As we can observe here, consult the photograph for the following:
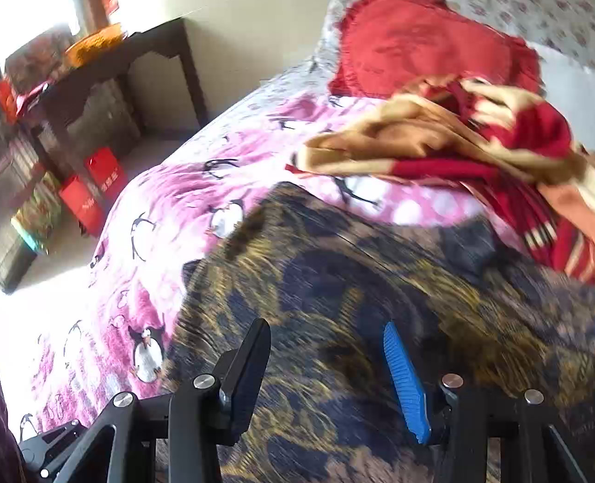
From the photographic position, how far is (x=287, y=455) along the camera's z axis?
12.0 centimetres

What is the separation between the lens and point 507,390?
0.106 m

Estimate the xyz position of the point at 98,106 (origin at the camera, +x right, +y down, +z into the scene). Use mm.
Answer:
(-1461, -983, 1523)

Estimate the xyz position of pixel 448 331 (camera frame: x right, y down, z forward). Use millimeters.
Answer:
(78, 47, 128)

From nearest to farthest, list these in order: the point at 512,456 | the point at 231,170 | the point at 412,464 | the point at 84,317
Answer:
the point at 512,456 < the point at 412,464 < the point at 84,317 < the point at 231,170

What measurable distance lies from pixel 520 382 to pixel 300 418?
0.402 ft

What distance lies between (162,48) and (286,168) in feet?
4.640

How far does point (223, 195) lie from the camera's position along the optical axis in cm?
26.8

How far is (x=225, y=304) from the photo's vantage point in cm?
15.7

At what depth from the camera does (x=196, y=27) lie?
3.563ft

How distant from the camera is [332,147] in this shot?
0.217 m

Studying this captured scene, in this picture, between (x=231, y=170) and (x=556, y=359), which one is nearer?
(x=556, y=359)

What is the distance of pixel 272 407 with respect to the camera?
0.430ft

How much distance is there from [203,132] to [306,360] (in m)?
0.512

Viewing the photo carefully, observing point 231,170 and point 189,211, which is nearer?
point 189,211

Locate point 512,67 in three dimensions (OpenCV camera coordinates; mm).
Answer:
(368, -319, 325)

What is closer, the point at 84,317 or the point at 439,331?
the point at 439,331

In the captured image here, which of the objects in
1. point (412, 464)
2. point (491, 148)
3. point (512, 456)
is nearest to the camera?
point (512, 456)

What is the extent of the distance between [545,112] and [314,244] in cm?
21.7

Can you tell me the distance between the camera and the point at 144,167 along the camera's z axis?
61.22 inches

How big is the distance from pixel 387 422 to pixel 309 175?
0.192 meters

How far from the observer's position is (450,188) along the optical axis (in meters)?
0.190

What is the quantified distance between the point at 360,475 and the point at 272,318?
9.5 cm
